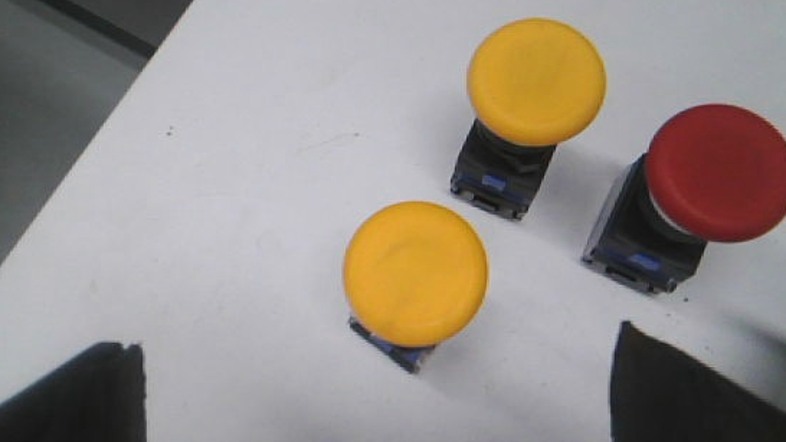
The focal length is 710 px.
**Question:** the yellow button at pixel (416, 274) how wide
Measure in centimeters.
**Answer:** 3.7 centimeters

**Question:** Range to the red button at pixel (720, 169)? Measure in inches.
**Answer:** 7.4 inches

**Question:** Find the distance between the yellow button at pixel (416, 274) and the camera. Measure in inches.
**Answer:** 7.2 inches

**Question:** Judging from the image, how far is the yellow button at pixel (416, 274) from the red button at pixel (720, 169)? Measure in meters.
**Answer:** 0.085 meters

